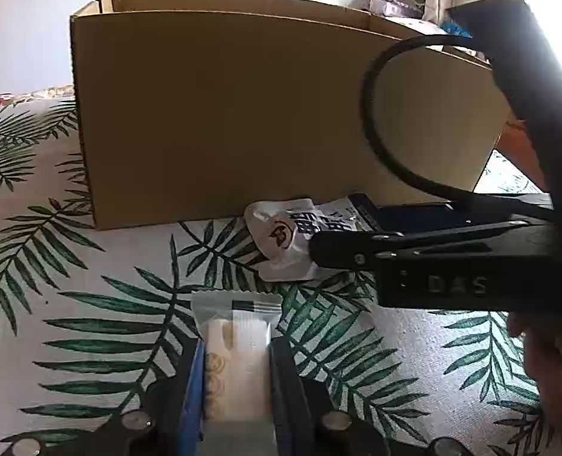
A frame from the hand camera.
The z-distance from the camera to the surface at <55, 134> is 27.6 centimetres.
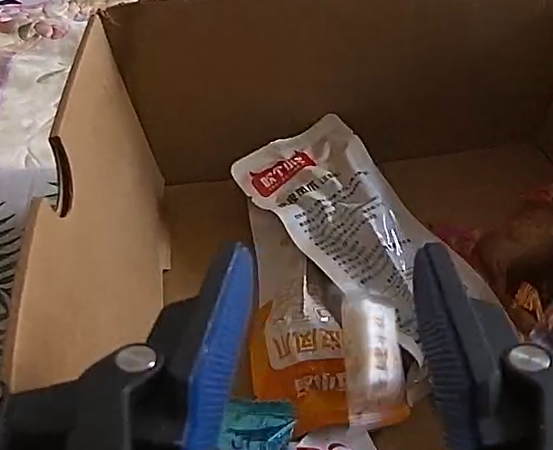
The z-distance from the camera to the surface at <21, 300> is 12.9 centimetres.
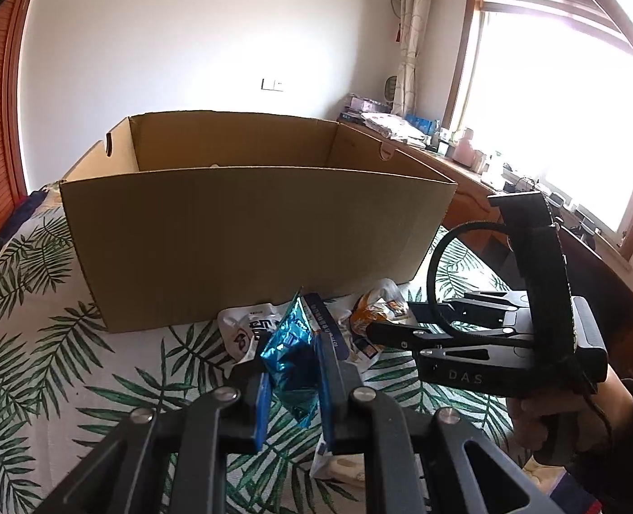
The z-distance from the camera to the surface at <481, 154> is 134.6 centimetres.
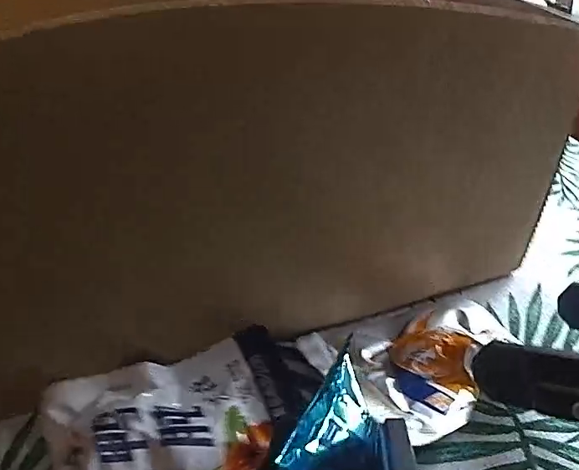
The z-distance from the camera to the surface at <356, 204> is 15.8 centimetres.
